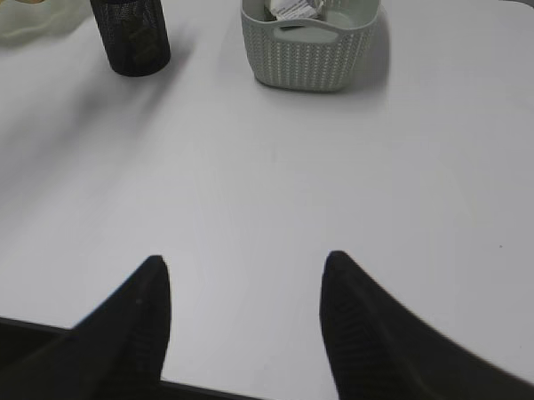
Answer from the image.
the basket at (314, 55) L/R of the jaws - right
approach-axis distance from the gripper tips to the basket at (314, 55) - 383 mm
